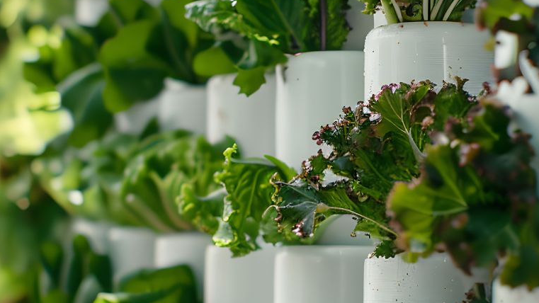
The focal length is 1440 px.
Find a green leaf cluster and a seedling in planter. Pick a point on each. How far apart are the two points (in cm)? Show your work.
Green leaf cluster: at (477, 199), depth ≈ 87.8 cm
Seedling in planter: at (429, 181), depth ≈ 87.2 cm
Gap in the image plane ≈ 3.2 cm
Depth gap = 87.8 - 87.2 = 0.6 cm
Distance = sqrt(gap in the image plane^2 + depth gap^2) = sqrt(3.2^2 + 0.6^2) = 3.3 cm
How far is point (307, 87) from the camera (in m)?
1.200
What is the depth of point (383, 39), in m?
1.054
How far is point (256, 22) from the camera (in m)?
1.227
